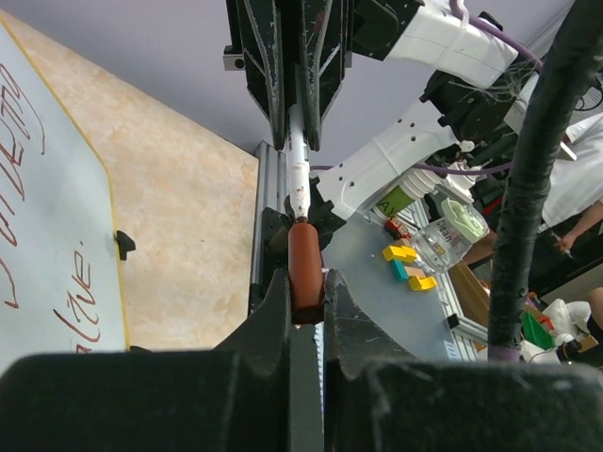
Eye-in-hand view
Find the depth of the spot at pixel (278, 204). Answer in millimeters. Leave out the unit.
793
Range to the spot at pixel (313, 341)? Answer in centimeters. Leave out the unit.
61.6
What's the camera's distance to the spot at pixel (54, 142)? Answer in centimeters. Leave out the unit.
39.4
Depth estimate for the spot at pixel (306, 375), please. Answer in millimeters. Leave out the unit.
566
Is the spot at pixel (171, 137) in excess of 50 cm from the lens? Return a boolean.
True
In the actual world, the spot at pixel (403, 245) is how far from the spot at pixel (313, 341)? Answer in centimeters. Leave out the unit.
45.2
